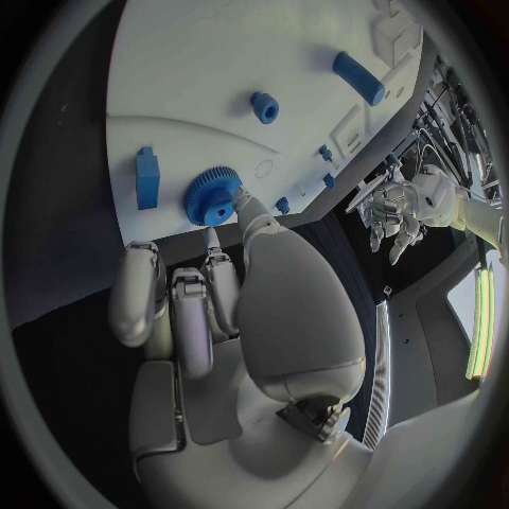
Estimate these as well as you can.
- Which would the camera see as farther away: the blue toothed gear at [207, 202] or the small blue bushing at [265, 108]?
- the blue toothed gear
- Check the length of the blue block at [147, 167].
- 30 mm
